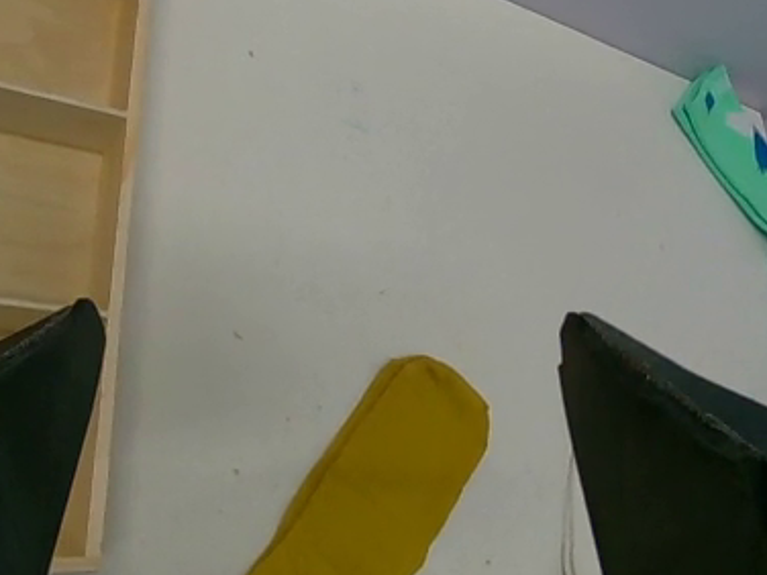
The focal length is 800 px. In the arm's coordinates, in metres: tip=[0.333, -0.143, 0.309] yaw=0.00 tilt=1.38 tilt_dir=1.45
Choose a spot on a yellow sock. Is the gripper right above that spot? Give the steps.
Yellow sock: at (370, 510)
Where the gripper would land: (13, 500)
Error right in the image ≈ 0.193 m
Error up in the image ≈ 0.011 m
Image right, in the arm's axes = (cos(yaw), sin(yaw)) = (cos(0.00), sin(0.00)) = (1.000, 0.000)
Image up, in the arm's axes = (-sin(yaw), cos(yaw)) = (0.000, 1.000)
Move = error right × image right + error up × image up = 0.193 × (1.000, 0.000) + 0.011 × (0.000, 1.000) = (0.193, 0.011) m
Goal = tip + move = (0.333, -0.143) + (0.193, 0.011) = (0.526, -0.132) m
Distance to move = √(0.193² + 0.011²) = 0.193 m
Lined up (within 0.02 m)? 0.193 ≥ 0.02, so no
